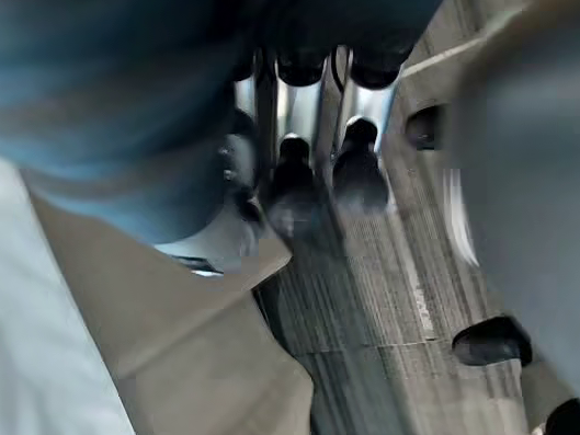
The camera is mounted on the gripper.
**Question:** What's farther from the viewpoint: pixel (514, 169) or pixel (196, 259)? Reply in plain English.
**Answer:** Between pixel (196, 259) and pixel (514, 169), the one that lies farther from the camera is pixel (196, 259).

**Question:** Tell me the distance from the viewpoint to pixel (478, 79). Reply in plain English.
**Answer:** Pixel (478, 79) is at a depth of 8cm.

**Question:** how about pixel (376, 348), is it farther than 89cm from the camera
**Answer:** No.

**Question:** Say the depth of pixel (309, 50). Reply in plain English.
**Answer:** The distance between the lens and pixel (309, 50) is 8cm.

**Question:** distance from camera to pixel (570, 259)? Reply in plain English.
**Answer:** The range from the camera to pixel (570, 259) is 6cm.

**Question:** What distance is pixel (213, 230) from the camera at? Reply in plain English.
**Answer:** From the look of it, pixel (213, 230) is 9cm from the camera.

**Question:** Measure how far pixel (570, 259) and pixel (514, 169) are from each other. Reply in plain English.
**Answer:** Straight-line distance, pixel (570, 259) to pixel (514, 169): 2cm.

